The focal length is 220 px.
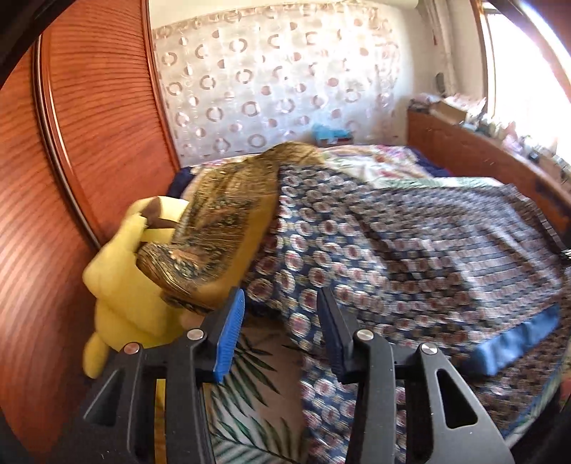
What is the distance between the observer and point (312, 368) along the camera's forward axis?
139 mm

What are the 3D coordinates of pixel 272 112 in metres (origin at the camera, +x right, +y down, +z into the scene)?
(-0.061, -1.091, 1.655)

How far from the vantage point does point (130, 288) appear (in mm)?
286

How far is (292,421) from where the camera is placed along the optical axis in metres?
0.121

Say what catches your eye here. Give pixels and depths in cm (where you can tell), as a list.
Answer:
- gold patterned cushion (221, 221): 24.2 cm
- wooden wardrobe (71, 143)
- yellow plush toy (121, 286): 27.8 cm

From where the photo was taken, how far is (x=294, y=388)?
0.467 ft

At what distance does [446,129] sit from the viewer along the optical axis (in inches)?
47.83

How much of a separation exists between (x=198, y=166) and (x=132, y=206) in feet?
2.625

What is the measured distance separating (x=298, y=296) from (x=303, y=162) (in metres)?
0.224

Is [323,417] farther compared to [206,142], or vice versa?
[206,142]

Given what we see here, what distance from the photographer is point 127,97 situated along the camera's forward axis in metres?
0.558

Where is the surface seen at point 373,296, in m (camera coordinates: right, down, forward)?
(0.079, 0.047, 0.170)

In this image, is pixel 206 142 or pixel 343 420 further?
pixel 206 142

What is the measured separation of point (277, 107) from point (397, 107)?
1152 millimetres

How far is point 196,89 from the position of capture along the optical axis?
1.445 metres

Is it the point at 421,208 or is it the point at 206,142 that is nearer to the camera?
the point at 421,208

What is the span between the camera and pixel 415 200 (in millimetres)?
296

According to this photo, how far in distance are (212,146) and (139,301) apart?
5.984ft
